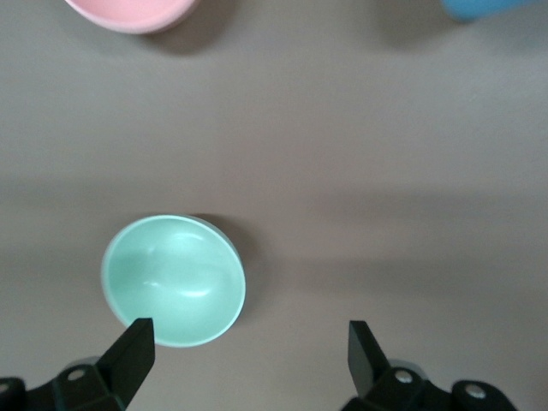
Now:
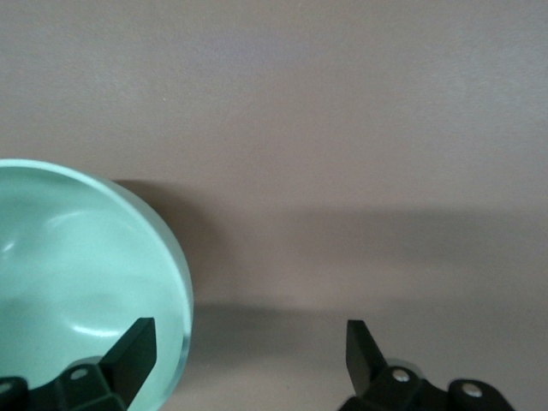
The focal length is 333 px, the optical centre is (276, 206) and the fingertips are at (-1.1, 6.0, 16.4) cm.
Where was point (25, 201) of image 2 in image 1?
[160, 229]
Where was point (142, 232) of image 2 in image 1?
[214, 241]
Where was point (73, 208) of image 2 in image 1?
[178, 230]
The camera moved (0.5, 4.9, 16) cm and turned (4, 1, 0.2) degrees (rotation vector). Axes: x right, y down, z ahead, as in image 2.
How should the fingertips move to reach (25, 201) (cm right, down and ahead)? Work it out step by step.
Match in image 1: (160, 229)
Lens distortion: small
Corrected for the turn = (160, 229) rotated by (-4, -1, -0.2) degrees = (153, 253)
Disparity in x = 153 - 25 = 128 px
Pixels from centre = 153 - 276 = -123 px
Depth = (focal length × move right - pixels from centre × move ahead) / disparity = (333 × 0.5 - (-123) × 16) / 128 = (166.5 - (-1968)) / 128 = 2134.5 / 128 = 16.7 cm
Right of the camera ≈ -12.8 cm
Down from the camera ≈ -0.3 cm
From the fingertips = (right, down, depth) - fingertips = (-12.8, -0.3, 16.7) - (-1.1, 6.0, 16.4) = (-11.7, -6.3, 0.3) cm
Between the fingers? no
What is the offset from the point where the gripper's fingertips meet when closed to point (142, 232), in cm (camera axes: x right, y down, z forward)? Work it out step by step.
Match in image 1: (214, 241)
Lens distortion: small
Corrected for the turn = (214, 241) rotated by (-4, -1, -0.2) degrees = (207, 265)
Disparity in x = 207 - 142 = 65 px
Pixels from centre = 207 - 276 = -69 px
Depth = (focal length × move right - pixels from centre × move ahead) / disparity = (333 × 0.5 - (-69) × 16) / 65 = (166.5 - (-1104)) / 65 = 1270.5 / 65 = 19.5 cm
Right of the camera = (x - centre x) × depth / focal length = (142 - 276) × 19.5 / 333 = -7.8 cm
Down from the camera = (y - centre y) × depth / focal length = (232 - 206) × 19.5 / 333 = 1.5 cm
From the fingertips = (right, down, depth) - fingertips = (-7.8, 1.5, 19.5) - (-1.1, 6.0, 16.4) = (-6.7, -4.5, 3.1) cm
Between the fingers? no
